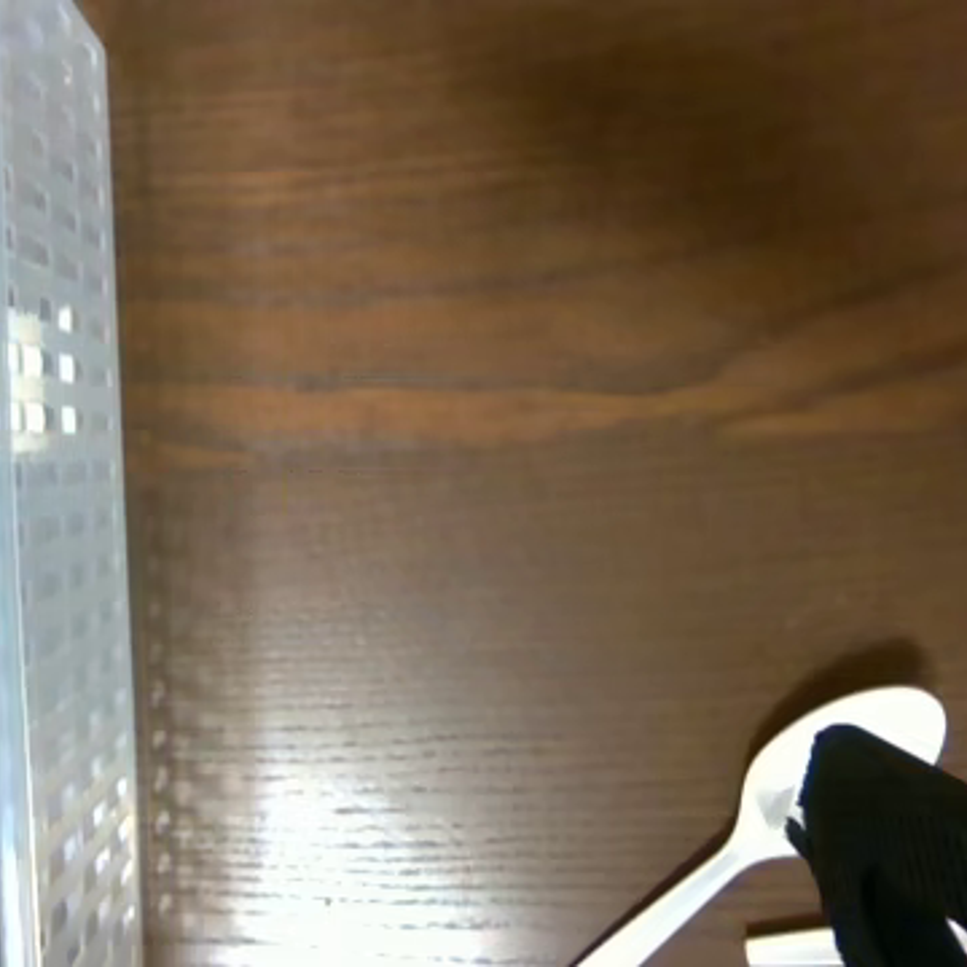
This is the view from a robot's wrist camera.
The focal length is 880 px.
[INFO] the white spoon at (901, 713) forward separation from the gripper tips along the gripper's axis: 12.0 cm
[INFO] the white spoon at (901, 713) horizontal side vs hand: right
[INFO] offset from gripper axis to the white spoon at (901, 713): 14.4 cm right, then 8.6 cm down
